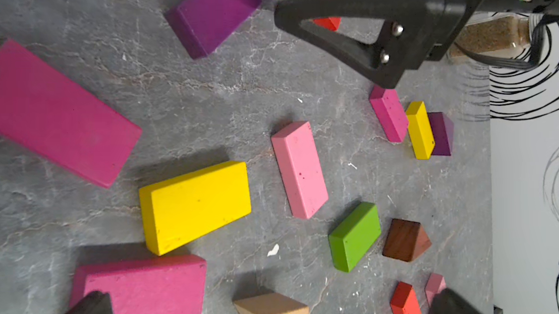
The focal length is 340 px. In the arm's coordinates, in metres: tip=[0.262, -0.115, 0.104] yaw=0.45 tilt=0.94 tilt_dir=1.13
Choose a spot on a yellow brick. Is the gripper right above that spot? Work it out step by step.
Yellow brick: pixel (188, 204)
Where the gripper would land: (119, 235)
Error right in the image ≈ 0.028 m
Error up in the image ≈ 0.012 m
Image right, in the arm's axes = (cos(yaw), sin(yaw)) = (cos(0.45), sin(0.45)) = (0.900, 0.435)
Image up, in the arm's axes = (-sin(yaw), cos(yaw)) = (-0.435, 0.900)
Move = error right × image right + error up × image up = 0.028 × (0.900, 0.435) + 0.012 × (-0.435, 0.900) = (0.020, 0.023) m
Goal = tip + move = (0.262, -0.115) + (0.020, 0.023) = (0.282, -0.092) m
Distance to move = √(0.020² + 0.023²) = 0.030 m
Lined up (within 0.02 m)? 0.030 ≥ 0.02, so no
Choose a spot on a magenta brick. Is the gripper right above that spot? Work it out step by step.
Magenta brick: pixel (219, 7)
Where the gripper would land: (119, 235)
Error right in the image ≈ 0.047 m
Error up in the image ≈ 0.113 m
Image right, in the arm's axes = (cos(yaw), sin(yaw)) = (cos(0.45), sin(0.45)) = (0.900, 0.435)
Image up, in the arm's axes = (-sin(yaw), cos(yaw)) = (-0.435, 0.900)
Move = error right × image right + error up × image up = 0.047 × (0.900, 0.435) + 0.113 × (-0.435, 0.900) = (-0.007, 0.122) m
Goal = tip + move = (0.262, -0.115) + (-0.007, 0.122) = (0.255, 0.007) m
Distance to move = √((-0.007)² + 0.122²) = 0.122 m
Lined up (within 0.02 m)? 0.122 ≥ 0.02, so no
